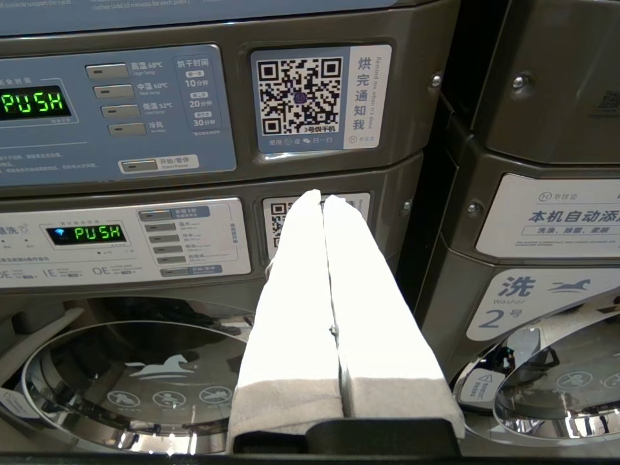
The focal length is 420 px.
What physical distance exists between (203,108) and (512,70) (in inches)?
9.56

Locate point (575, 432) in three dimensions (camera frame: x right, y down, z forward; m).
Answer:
(0.511, 0.385, 0.835)

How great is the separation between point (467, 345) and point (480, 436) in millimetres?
337

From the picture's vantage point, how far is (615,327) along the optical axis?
60.6cm

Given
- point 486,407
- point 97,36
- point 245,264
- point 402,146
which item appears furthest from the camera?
point 486,407

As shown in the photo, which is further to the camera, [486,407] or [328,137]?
[486,407]

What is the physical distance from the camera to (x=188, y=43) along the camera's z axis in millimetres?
272

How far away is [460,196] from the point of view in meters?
0.443

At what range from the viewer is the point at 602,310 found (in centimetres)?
55.1

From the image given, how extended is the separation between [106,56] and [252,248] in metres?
0.212

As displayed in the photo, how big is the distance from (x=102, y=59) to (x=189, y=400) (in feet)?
1.858

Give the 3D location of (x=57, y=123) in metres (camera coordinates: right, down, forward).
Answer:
(-0.187, -0.081, 0.300)

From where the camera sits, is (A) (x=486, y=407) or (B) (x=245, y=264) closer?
(B) (x=245, y=264)

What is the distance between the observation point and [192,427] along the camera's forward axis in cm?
73.8

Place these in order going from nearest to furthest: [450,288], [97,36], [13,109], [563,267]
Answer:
[97,36] < [13,109] < [563,267] < [450,288]

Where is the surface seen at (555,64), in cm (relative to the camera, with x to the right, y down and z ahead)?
(18.1, -12.5, 32.4)

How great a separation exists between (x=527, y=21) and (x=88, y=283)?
0.457 meters

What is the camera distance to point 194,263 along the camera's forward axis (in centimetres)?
42.2

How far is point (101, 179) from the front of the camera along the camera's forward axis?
1.105 ft

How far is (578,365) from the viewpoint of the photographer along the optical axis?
0.670m

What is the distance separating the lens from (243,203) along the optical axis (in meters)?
0.377

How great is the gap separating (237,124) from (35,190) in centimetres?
18.4

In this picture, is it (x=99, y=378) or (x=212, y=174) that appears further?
(x=99, y=378)
